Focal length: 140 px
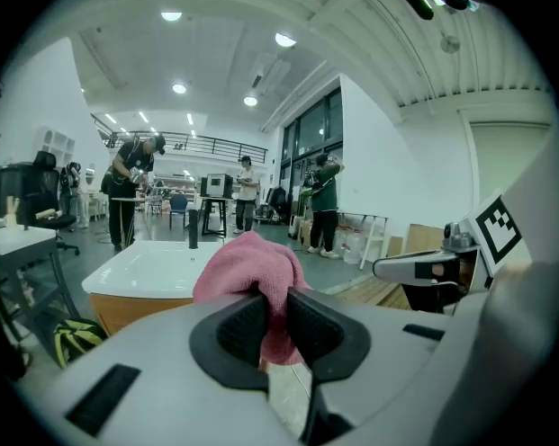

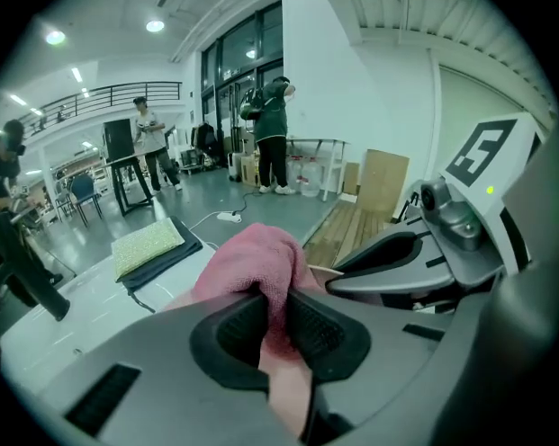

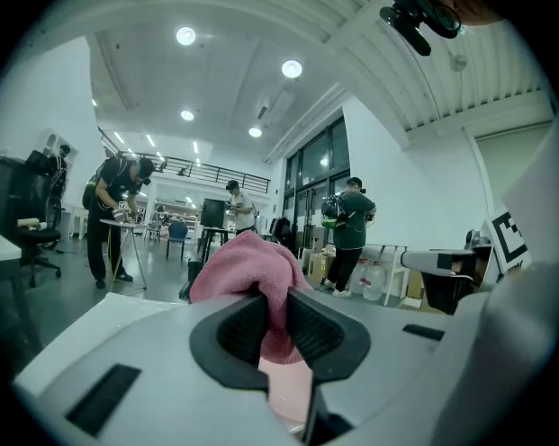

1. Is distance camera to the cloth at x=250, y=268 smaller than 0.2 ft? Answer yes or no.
No.
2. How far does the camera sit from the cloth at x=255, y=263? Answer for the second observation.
0.3 ft.
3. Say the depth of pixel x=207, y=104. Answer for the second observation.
10.3 ft.
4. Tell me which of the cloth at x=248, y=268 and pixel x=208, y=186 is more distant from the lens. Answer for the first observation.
Pixel x=208, y=186.
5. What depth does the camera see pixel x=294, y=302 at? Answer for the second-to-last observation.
0.3 ft.
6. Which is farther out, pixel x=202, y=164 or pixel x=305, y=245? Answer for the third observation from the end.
Pixel x=202, y=164.
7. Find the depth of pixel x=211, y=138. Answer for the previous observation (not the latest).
10.6 ft.
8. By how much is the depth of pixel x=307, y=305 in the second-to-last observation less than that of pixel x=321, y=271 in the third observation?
7.0 ft.
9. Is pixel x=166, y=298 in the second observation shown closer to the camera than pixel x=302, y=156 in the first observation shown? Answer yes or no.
Yes.
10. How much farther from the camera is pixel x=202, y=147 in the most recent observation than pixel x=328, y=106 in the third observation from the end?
4.8 ft.
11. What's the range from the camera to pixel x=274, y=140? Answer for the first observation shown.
18.3 ft.
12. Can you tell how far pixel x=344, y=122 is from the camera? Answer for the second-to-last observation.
5.6 ft.
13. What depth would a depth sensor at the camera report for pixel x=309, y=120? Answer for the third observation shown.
13.0 ft.
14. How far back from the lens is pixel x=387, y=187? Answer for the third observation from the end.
6.5 ft.
